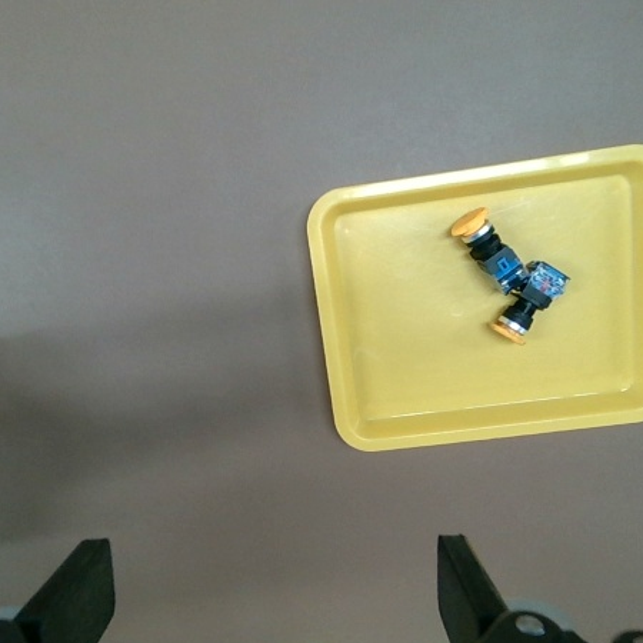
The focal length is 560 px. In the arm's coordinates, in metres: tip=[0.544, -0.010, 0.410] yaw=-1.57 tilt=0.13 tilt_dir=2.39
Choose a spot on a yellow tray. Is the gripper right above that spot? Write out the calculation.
Yellow tray: at (420, 375)
Spot straight below the gripper: (333, 321)
Offset right in the image ≈ 0.090 m
Offset up in the image ≈ -0.060 m
Image right, in the arm's axes = (cos(yaw), sin(yaw)) = (cos(-1.57), sin(-1.57)) = (0.001, -1.000)
Image up, in the arm's axes = (-sin(yaw), cos(yaw)) = (1.000, 0.001)
Move = offset right * image right + offset up * image up = 0.090 * (0.001, -1.000) + (-0.060) * (1.000, 0.001) = (-0.060, -0.090) m
Target = tip + move = (0.544, -0.010) + (-0.060, -0.090) = (0.484, -0.100) m
Distance to move = sqrt((-0.060)^2 + (-0.090)^2) = 0.108 m
Lined up (within 0.02 m)? 0.108 >= 0.02, so no
